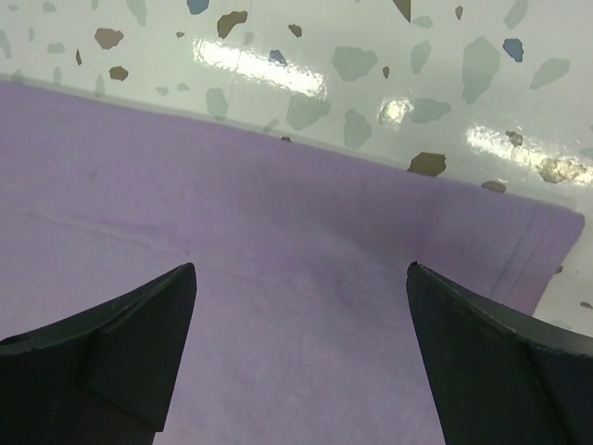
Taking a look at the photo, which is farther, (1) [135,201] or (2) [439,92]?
(1) [135,201]

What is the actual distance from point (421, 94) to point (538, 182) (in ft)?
0.221

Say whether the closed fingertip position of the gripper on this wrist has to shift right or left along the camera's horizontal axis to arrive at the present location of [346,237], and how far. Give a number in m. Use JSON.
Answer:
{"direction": "right", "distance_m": 0.024}

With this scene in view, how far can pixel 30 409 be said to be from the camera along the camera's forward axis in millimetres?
61

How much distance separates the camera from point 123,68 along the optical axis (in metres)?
0.216

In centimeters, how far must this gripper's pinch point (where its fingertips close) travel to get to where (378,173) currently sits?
7.1

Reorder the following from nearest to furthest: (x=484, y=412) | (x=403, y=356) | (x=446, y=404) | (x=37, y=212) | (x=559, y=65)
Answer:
(x=484, y=412) < (x=446, y=404) < (x=559, y=65) < (x=403, y=356) < (x=37, y=212)

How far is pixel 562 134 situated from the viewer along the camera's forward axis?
15.8 cm

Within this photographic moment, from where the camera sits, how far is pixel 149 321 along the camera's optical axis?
0.104m

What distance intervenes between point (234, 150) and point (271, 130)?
0.026 m

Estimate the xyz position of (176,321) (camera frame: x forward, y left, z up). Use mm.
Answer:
(125, 44, -32)

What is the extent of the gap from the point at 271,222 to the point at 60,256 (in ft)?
0.586

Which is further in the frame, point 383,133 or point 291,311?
point 291,311

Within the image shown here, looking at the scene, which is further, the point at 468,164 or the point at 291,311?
the point at 291,311

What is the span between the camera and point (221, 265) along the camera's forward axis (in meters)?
0.230

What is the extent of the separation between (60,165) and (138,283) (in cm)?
9.8

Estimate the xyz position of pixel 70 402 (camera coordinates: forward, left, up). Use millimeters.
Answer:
(70, 45, -34)

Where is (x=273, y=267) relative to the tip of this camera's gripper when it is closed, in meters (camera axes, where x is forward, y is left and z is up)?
(0.069, 0.017, -0.006)

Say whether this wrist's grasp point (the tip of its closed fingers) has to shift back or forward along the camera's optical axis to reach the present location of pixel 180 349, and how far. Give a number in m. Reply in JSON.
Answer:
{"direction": "back", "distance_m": 0.020}

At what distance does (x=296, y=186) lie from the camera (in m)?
0.202

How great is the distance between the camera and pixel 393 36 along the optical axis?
168 millimetres

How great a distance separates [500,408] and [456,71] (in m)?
0.142

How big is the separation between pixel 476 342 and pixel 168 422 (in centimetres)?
27.4

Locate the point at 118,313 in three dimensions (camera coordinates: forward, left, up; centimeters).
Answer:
(9.1, 4.7, -2.2)

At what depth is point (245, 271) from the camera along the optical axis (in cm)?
22.6

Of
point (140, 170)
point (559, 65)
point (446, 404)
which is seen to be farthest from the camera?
point (140, 170)

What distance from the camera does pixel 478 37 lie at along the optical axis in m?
0.158
